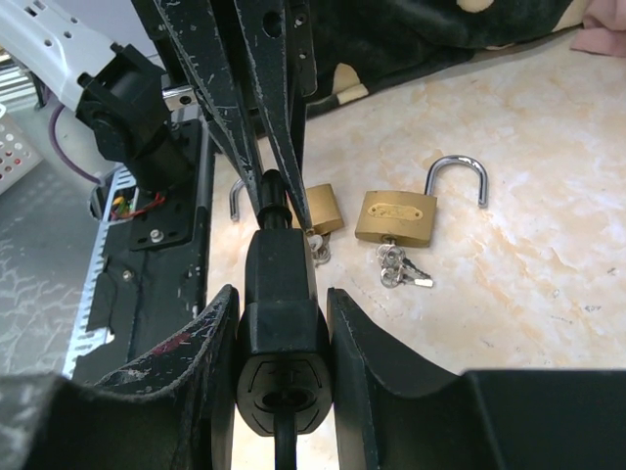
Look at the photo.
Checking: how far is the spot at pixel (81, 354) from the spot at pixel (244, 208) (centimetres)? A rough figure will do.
21
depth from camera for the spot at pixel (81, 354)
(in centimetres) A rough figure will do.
38
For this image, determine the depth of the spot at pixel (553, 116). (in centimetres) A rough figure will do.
44
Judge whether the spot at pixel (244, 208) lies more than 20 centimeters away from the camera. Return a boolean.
True
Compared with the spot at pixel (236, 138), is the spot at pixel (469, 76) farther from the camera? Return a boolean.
True
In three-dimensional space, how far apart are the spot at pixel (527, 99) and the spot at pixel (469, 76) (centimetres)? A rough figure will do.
7
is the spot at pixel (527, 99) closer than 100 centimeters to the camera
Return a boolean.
True
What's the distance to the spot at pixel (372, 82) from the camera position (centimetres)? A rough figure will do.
51
